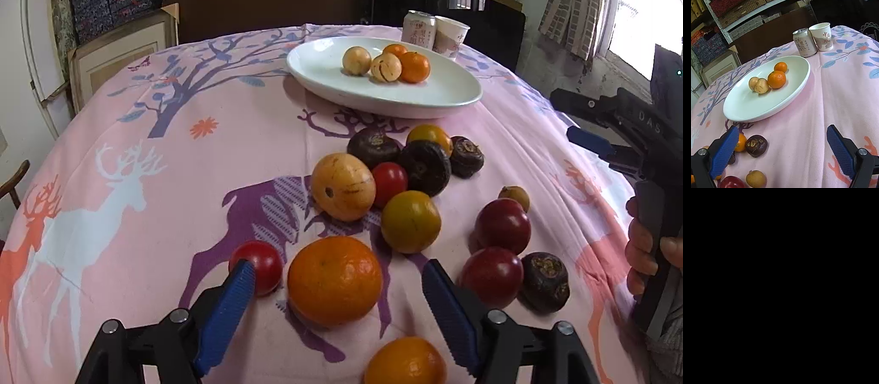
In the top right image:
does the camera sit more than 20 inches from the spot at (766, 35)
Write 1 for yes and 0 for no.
1
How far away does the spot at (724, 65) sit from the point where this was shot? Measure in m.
The spot at (724, 65) sits about 1.243 metres away.
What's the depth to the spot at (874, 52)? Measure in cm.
Approximately 23.6 centimetres.
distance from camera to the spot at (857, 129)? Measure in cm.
Depth: 14.9 centimetres.
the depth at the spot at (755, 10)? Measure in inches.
Looks like 37.9 inches.
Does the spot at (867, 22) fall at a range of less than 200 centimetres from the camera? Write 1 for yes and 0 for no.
1
